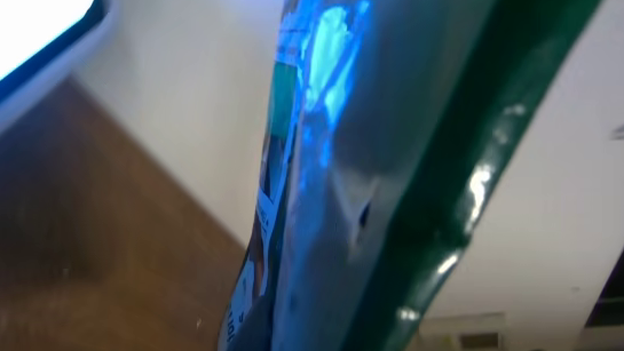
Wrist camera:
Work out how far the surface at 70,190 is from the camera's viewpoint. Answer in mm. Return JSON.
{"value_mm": 214}
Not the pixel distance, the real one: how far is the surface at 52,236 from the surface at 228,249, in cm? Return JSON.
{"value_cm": 18.9}
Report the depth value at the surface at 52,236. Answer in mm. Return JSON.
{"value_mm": 197}
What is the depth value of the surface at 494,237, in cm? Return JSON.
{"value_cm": 37.4}
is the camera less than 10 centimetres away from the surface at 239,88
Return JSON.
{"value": false}
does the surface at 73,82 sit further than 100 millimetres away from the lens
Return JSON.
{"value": true}
